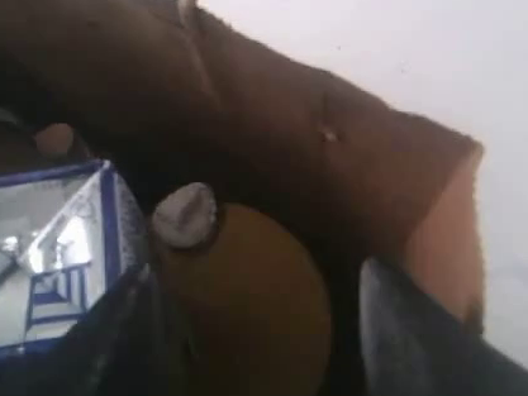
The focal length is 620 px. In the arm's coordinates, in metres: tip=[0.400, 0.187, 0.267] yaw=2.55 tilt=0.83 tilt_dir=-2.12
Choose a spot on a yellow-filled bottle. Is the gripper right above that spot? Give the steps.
Yellow-filled bottle: at (250, 338)
Going straight down, the gripper lands at: (259, 381)
Error right in the image: about -0.003 m
Error up in the image: about 0.014 m
Image right, in the arm's axes = (cos(yaw), sin(yaw)) = (cos(2.55), sin(2.55)) = (-0.830, 0.558)
Image up, in the arm's axes = (-sin(yaw), cos(yaw)) = (-0.558, -0.830)
Move = error right * image right + error up * image up = -0.003 * (-0.830, 0.558) + 0.014 * (-0.558, -0.830) = (-0.005, -0.013) m
Goal = tip + move = (0.400, 0.187) + (-0.005, -0.013) = (0.395, 0.174) m
Distance to move = sqrt((-0.005)^2 + (-0.013)^2) = 0.014 m
Lined up (within 0.02 m)? 0.014 < 0.02, so yes
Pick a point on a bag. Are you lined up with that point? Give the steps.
Bag: at (99, 46)
Going straight down, the gripper lands at: (259, 381)
Error right in the image: about -0.047 m
Error up in the image: about 0.086 m
Image right, in the arm's axes = (cos(yaw), sin(yaw)) = (cos(2.55), sin(2.55)) = (-0.830, 0.558)
Image up, in the arm's axes = (-sin(yaw), cos(yaw)) = (-0.558, -0.830)
Move = error right * image right + error up * image up = -0.047 * (-0.830, 0.558) + 0.086 * (-0.558, -0.830) = (-0.009, -0.098) m
Goal = tip + move = (0.400, 0.187) + (-0.009, -0.098) = (0.391, 0.089) m
Distance to move = sqrt((-0.009)^2 + (-0.098)^2) = 0.098 m
Lined up (within 0.02 m)? 0.098 >= 0.02, so no
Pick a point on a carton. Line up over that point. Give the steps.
Carton: at (10, 262)
Going straight down, the gripper lands at: (259, 381)
Error right in the image: about -0.050 m
Error up in the image: about 0.012 m
Image right, in the arm's axes = (cos(yaw), sin(yaw)) = (cos(2.55), sin(2.55)) = (-0.830, 0.558)
Image up, in the arm's axes = (-sin(yaw), cos(yaw)) = (-0.558, -0.830)
Move = error right * image right + error up * image up = -0.050 * (-0.830, 0.558) + 0.012 * (-0.558, -0.830) = (0.035, -0.038) m
Goal = tip + move = (0.400, 0.187) + (0.035, -0.038) = (0.435, 0.149) m
Distance to move = sqrt(0.035^2 + (-0.038)^2) = 0.052 m
Already lined up (within 0.02 m)? 0.052 >= 0.02, so no
